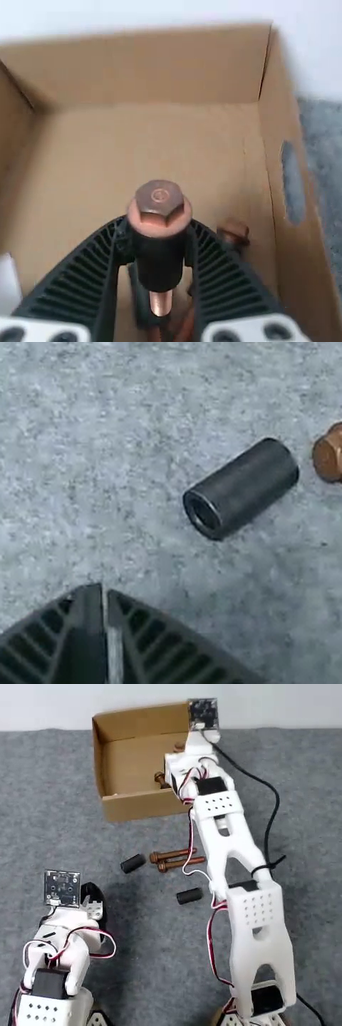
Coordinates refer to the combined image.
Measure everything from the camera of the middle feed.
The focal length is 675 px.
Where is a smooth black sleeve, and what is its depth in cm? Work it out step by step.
Pixel: (240, 491)
Edges: (193, 523), (292, 456)
Apparent size = √((292 − 193)² + (523 − 456)²) = 120 px
True size ≈ 3.7 cm
Distance from the camera = focal length × true size / apparent size = 675 × 3.7 / 120 = 20.8 cm
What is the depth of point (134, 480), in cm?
22.1
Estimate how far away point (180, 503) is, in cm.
21.7
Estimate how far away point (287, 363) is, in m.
0.253
